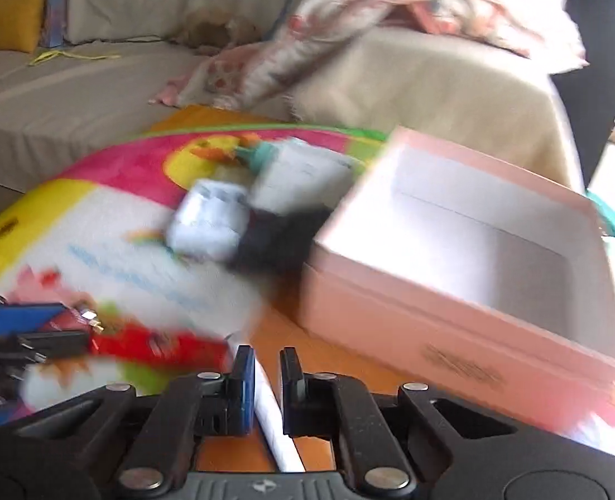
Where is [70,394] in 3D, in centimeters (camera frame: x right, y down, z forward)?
(-13.5, 8.3, 20.1)

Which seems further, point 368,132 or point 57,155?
point 57,155

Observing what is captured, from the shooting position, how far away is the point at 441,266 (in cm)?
32.0

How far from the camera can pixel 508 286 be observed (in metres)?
0.309

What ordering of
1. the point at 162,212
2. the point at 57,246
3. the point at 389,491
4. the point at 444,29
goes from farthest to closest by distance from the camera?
the point at 444,29 → the point at 162,212 → the point at 57,246 → the point at 389,491

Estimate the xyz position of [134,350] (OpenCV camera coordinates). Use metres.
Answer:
(-0.104, 0.061, 0.232)

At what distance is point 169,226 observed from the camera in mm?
320

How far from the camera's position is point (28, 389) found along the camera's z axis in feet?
0.643

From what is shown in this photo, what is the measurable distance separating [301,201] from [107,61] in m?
0.842

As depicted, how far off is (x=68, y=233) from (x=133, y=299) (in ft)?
0.319

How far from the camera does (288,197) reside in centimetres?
32.2

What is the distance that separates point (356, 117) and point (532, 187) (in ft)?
0.768

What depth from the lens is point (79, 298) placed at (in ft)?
0.827

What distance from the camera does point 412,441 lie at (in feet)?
0.248

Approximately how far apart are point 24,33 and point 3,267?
135.4 cm

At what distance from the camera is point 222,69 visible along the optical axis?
72.7cm

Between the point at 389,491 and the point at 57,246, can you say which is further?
the point at 57,246
